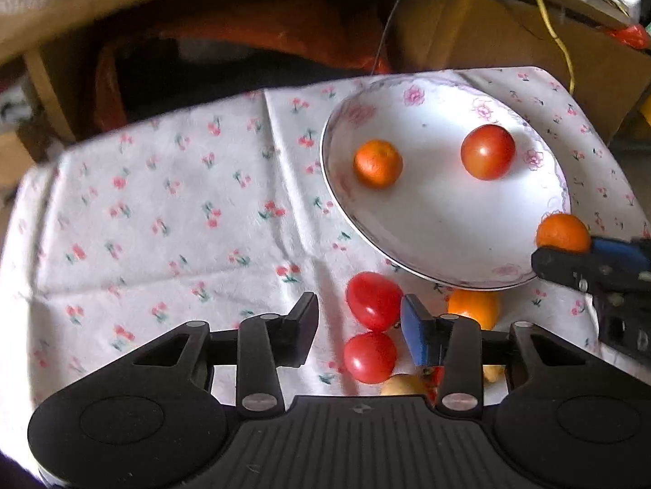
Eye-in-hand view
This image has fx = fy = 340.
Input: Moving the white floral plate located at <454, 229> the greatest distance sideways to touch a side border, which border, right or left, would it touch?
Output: left
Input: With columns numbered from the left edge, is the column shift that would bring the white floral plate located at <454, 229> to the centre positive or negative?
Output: negative
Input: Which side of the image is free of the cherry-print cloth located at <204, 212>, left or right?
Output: right
